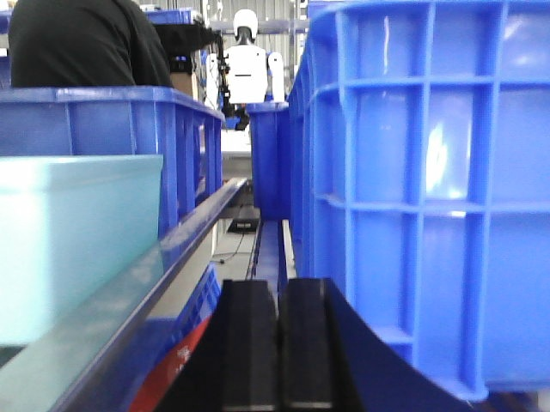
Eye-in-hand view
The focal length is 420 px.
- How far into the scene is the dark blue ribbed crate near (429, 190), counting from the camera?
- Relative to the camera, the dark blue ribbed crate near (429, 190) sits at a depth of 7.7 inches.
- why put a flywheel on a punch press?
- It stores energy between strokes and releases it quickly when the punch hits.
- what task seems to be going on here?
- probably handling bins or crates
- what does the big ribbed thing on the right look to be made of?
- looks like molded plastic
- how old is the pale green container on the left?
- can't tell its age from a photo
